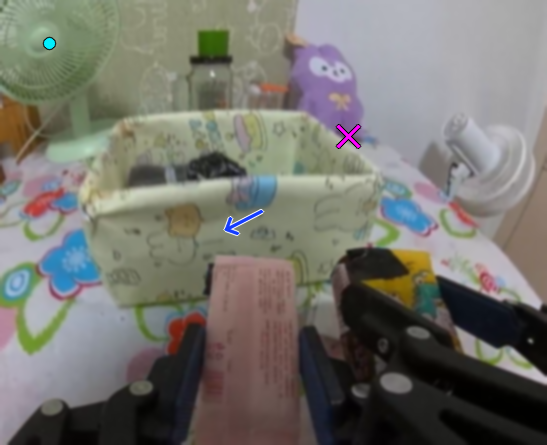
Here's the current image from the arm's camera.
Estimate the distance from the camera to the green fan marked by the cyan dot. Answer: roughly 26.0 cm
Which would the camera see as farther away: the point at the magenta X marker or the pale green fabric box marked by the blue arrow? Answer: the point at the magenta X marker
